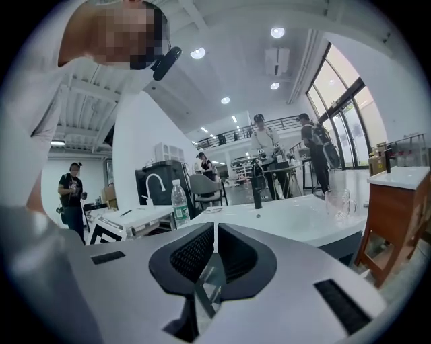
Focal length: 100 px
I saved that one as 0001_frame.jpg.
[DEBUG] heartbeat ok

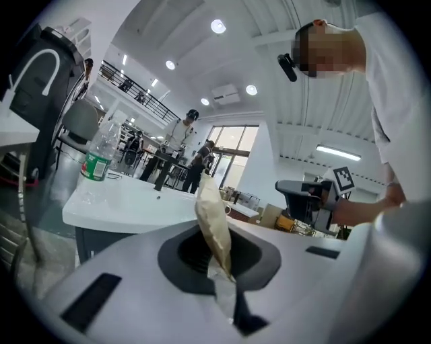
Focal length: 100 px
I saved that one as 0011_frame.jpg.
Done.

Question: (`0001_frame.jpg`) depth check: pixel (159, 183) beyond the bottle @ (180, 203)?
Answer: Yes

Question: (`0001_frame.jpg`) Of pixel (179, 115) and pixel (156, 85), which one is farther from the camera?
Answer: pixel (179, 115)

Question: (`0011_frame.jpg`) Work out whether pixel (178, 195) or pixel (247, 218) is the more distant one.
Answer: pixel (247, 218)

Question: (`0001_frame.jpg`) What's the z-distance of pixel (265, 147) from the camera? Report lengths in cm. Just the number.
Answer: 152

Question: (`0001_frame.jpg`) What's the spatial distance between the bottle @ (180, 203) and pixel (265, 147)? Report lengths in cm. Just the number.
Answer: 156

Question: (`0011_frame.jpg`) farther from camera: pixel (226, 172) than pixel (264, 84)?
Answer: Yes

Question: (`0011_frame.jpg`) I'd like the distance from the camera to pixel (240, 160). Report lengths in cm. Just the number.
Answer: 493

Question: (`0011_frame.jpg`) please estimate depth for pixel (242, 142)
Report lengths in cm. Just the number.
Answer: 524

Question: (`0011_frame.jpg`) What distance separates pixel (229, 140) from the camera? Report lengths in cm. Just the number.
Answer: 569

